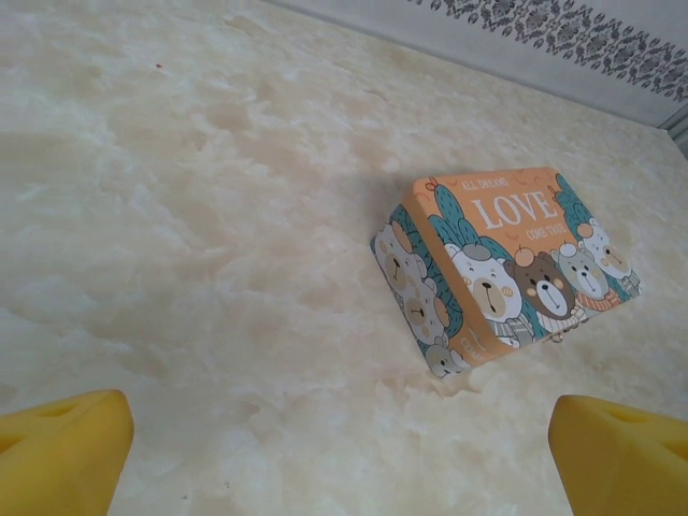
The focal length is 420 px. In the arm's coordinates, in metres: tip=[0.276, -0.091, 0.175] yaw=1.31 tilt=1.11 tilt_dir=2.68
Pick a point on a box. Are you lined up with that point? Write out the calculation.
Box: at (505, 269)
Going straight down, the gripper lands at: (218, 496)
Error right in the picture: about 0.151 m
Error up in the picture: about 0.131 m
Picture right, in the arm's axes = (cos(yaw), sin(yaw)) = (cos(1.31), sin(1.31)) = (0.258, 0.966)
Picture up, in the arm's axes = (-sin(yaw), cos(yaw)) = (-0.966, 0.258)
Move = error right * picture right + error up * picture up = 0.151 * (0.258, 0.966) + 0.131 * (-0.966, 0.258) = (-0.088, 0.180) m
Target = tip + move = (0.276, -0.091) + (-0.088, 0.180) = (0.188, 0.089) m
Distance to move = sqrt((-0.088)^2 + 0.180^2) = 0.200 m
Lined up (within 0.02 m)? 0.200 >= 0.02, so no
